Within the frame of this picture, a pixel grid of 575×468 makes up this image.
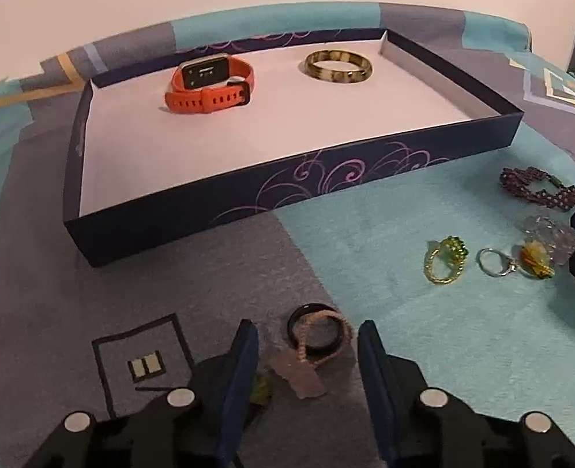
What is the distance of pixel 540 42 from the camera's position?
1.779ft

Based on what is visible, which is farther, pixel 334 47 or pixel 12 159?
pixel 334 47

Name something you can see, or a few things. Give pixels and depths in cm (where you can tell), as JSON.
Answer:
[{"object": "black ring", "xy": [315, 335]}, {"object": "pink tag", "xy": [300, 378], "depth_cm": 12.4}]

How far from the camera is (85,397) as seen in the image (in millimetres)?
114

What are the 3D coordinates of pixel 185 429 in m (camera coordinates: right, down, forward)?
(-0.024, 0.044, 0.070)

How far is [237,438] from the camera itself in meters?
0.079

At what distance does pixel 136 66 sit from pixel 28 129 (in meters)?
0.118

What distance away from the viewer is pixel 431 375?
12.3 centimetres

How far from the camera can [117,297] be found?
5.74 inches

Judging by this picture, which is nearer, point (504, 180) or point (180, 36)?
point (504, 180)

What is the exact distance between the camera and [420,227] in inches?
6.90

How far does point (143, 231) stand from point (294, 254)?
0.071m

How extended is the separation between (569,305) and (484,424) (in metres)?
0.127

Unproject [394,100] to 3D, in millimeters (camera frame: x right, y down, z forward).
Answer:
(86, -110, 266)

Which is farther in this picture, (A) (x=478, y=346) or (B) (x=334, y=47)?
(B) (x=334, y=47)

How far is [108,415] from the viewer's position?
0.110 metres

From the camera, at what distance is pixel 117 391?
0.384 ft
